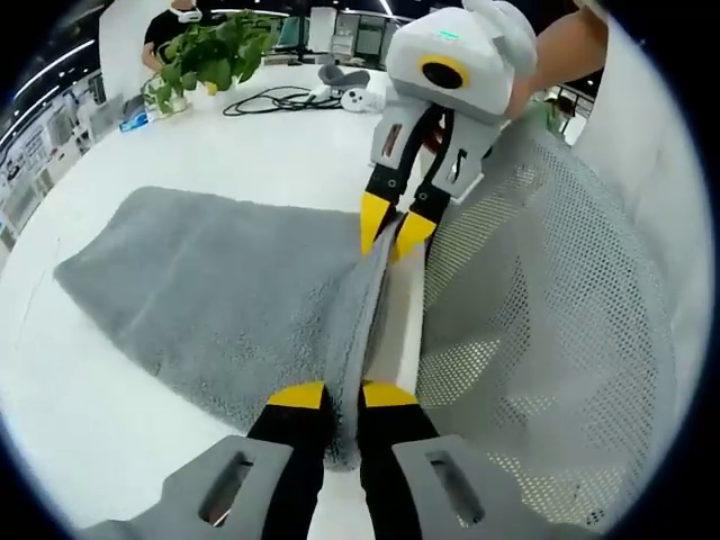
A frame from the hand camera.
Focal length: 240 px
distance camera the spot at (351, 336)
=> 12.6 cm or so.
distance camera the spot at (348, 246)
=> 18.9 cm or so.
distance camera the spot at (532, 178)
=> 15.3 cm or so.
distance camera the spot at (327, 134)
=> 36.8 cm or so.
